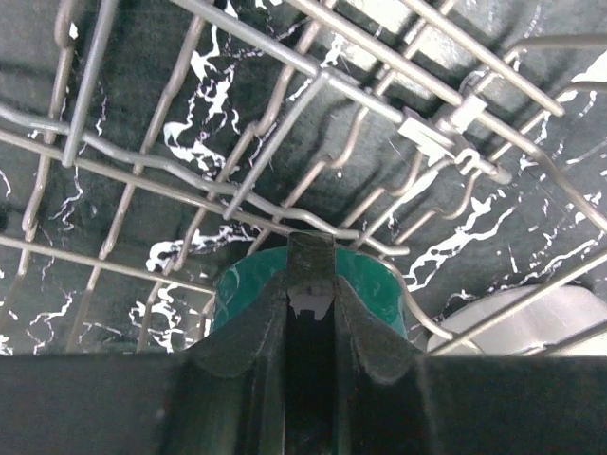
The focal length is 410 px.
distance camera point (192, 334)
about 0.261 m
what's the real distance point (227, 24) to point (298, 309)
about 0.080 m
Could you estimate how far point (227, 24) is from the camera?
about 0.111 m
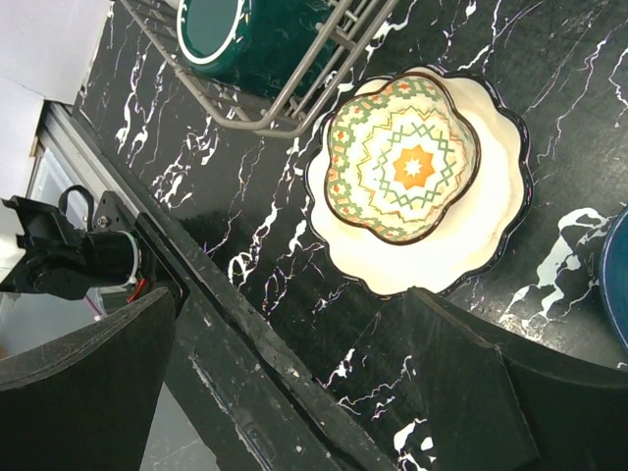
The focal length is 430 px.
distance camera point (587, 104)
about 0.240 m
what's the real distance point (200, 257) to point (279, 307)
about 0.112 m
Could you estimate how far point (92, 202) is from the camera?
about 0.538 m
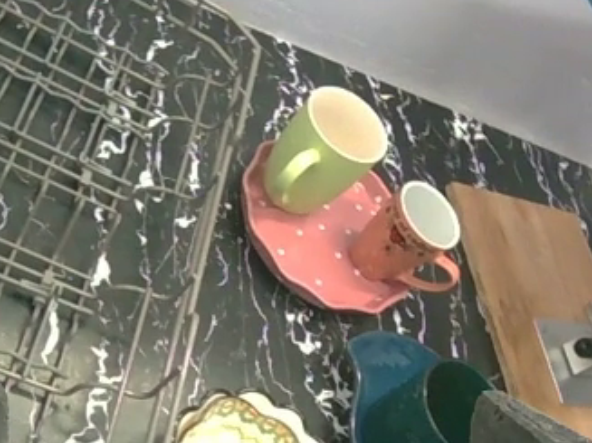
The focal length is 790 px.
distance camera point (348, 203)
about 0.797 m
what's the real distance point (495, 442) to point (426, 221)
about 0.587 m
Could you estimate how far point (361, 174) is from the camera?
about 0.695 m
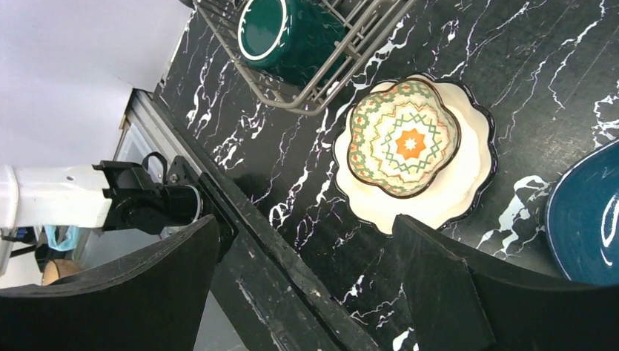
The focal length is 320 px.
distance camera point (45, 50)
about 0.531 m
what's the real distance point (322, 20) to point (533, 109)
about 0.205 m
Could you estimate how far point (15, 65) is from the camera?
about 0.520 m
